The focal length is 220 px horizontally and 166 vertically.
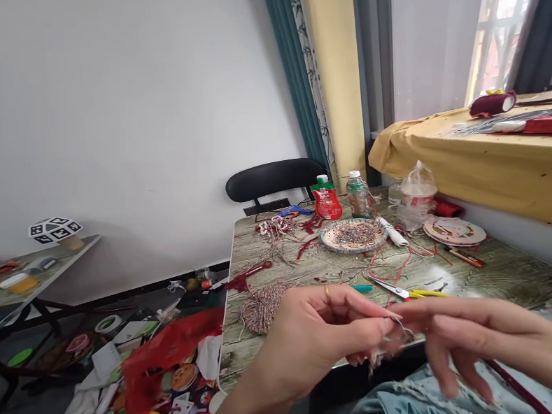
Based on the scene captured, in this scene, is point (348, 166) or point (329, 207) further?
point (348, 166)

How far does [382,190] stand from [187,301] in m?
1.287

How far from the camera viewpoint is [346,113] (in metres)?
0.712

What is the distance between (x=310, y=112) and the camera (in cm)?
85.8

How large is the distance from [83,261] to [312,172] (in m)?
1.365

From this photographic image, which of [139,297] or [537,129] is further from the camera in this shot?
[139,297]

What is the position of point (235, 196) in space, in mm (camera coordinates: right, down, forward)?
(-177, -69, 1029)

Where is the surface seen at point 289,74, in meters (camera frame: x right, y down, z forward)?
(0.056, -0.678, 0.823)

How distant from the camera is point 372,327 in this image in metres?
0.138

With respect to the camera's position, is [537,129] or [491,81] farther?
[491,81]

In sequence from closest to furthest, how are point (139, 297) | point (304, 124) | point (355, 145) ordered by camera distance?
point (355, 145) < point (304, 124) < point (139, 297)

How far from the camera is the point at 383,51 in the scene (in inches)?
23.53

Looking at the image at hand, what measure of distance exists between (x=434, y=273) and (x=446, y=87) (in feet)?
2.557

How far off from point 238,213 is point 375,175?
0.789 m

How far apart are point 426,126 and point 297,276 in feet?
2.309

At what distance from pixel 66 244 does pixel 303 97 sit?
4.652 feet

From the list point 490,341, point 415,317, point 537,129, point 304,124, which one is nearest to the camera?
point 490,341

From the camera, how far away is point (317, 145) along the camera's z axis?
0.944m

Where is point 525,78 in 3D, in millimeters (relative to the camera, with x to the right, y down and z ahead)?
(917, -632, 698)

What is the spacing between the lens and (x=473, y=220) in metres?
0.609

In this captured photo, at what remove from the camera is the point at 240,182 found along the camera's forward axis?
100.3 centimetres

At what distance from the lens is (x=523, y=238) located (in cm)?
52.0

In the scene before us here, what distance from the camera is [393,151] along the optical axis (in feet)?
2.337
